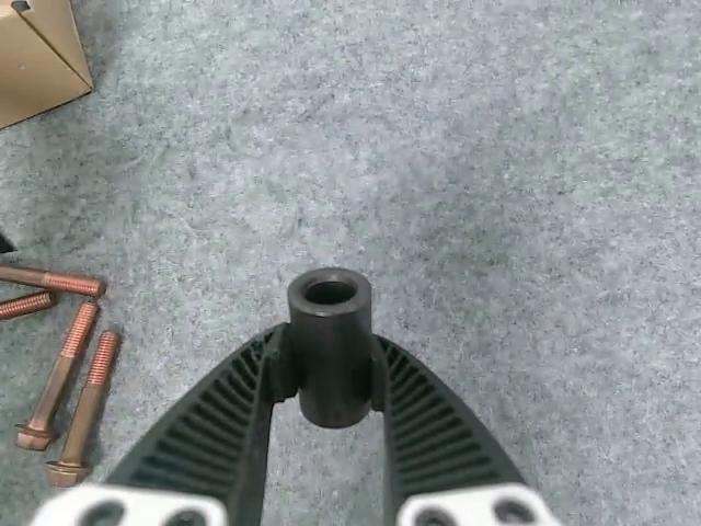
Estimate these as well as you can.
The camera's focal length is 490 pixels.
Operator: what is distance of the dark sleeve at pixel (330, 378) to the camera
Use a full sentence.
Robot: The image puts the dark sleeve at pixel (330, 378) at a depth of 12 centimeters.
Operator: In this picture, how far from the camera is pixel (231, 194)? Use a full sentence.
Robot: The distance between the lens and pixel (231, 194) is 28 centimeters.
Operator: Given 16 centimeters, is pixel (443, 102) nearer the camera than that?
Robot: No
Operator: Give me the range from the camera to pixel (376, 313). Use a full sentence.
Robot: Pixel (376, 313) sits 26 centimeters from the camera.
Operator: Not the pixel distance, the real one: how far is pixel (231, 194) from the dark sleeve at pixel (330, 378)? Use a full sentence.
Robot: Pixel (231, 194) and the dark sleeve at pixel (330, 378) are 19 centimeters apart.
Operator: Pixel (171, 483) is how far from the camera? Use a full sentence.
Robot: The range from the camera to pixel (171, 483) is 8 centimeters.
